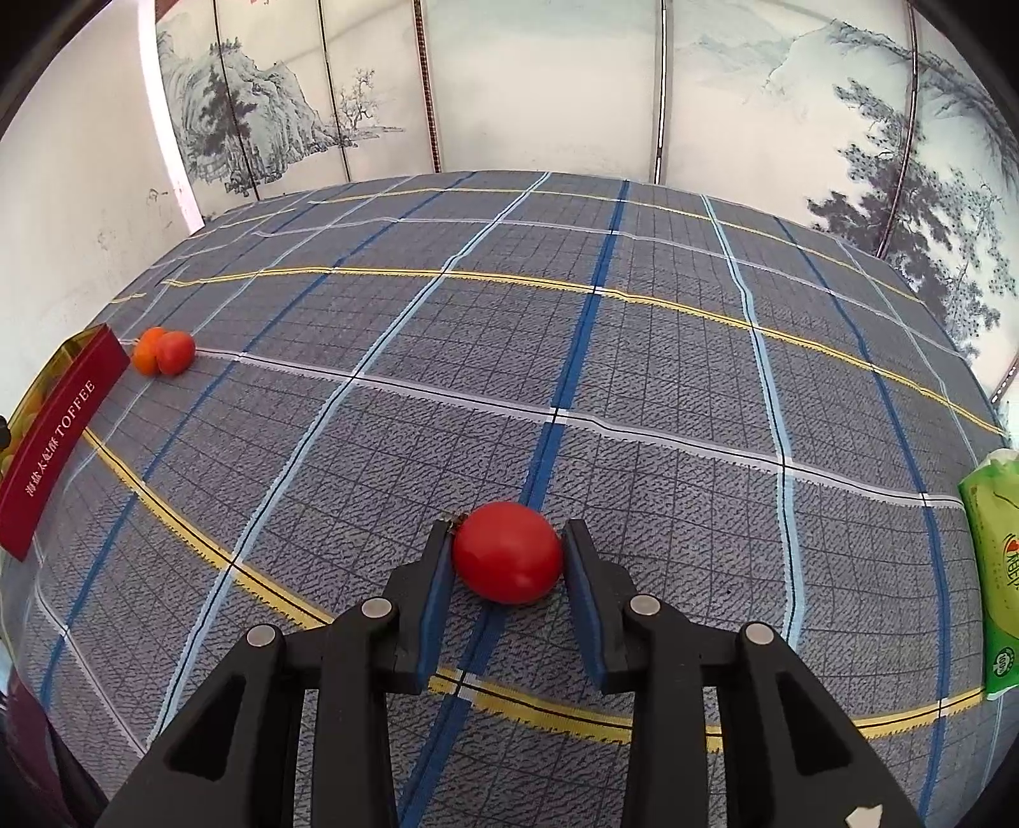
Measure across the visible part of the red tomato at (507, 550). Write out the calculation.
Real size: about 3.1 cm
Edges: (507, 501), (507, 605)
Size in pixels = 605 - 501 = 104 px
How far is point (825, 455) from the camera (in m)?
0.144
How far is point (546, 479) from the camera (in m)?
0.148
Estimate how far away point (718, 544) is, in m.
0.125
